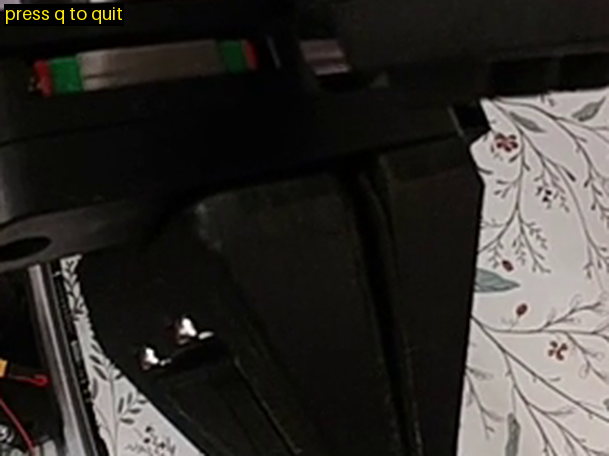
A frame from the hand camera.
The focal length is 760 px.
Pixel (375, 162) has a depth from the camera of 4.0 inches.
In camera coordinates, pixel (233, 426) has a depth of 5.0 inches.
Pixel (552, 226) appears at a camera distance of 17.9 inches.
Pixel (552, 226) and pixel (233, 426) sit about 14.6 inches from each other.
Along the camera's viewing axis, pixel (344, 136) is 4.0 inches out.
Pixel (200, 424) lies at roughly 5.0 inches from the camera.
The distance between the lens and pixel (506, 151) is 19.4 inches.
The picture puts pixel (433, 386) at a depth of 4.2 inches.
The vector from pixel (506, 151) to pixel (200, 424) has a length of 15.9 inches.
